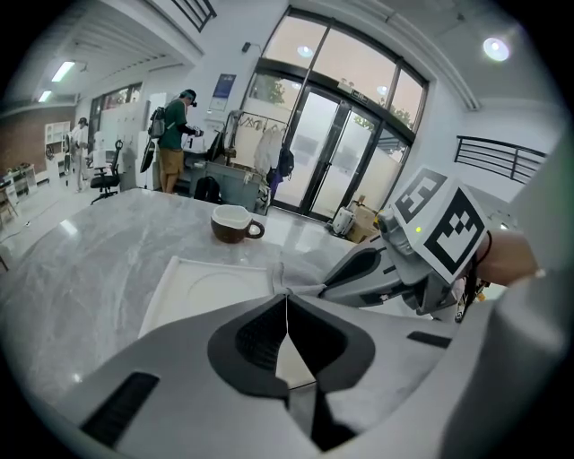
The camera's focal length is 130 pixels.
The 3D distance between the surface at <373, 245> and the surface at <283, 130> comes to 2.50 m.
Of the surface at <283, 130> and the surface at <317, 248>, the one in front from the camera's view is the surface at <317, 248>.
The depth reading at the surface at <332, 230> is 2.73 m.
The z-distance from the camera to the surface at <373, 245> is 0.16 m.
